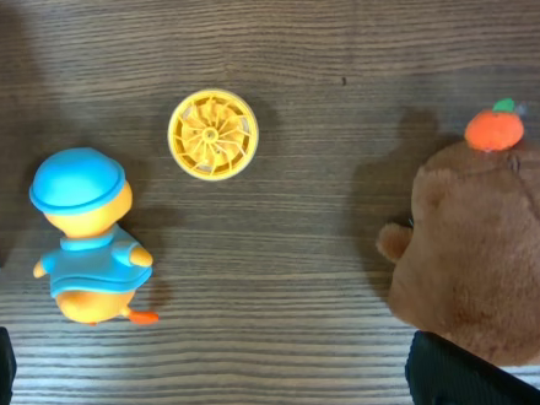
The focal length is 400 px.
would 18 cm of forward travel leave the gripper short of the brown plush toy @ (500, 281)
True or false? False.
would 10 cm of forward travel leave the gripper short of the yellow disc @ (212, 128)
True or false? True.
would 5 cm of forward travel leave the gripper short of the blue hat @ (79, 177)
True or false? True.
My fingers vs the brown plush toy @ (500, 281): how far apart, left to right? Right 12.5 cm.
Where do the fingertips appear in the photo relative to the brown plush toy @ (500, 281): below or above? Below.
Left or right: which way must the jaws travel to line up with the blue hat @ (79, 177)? Left.
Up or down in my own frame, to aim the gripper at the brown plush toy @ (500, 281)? Down.
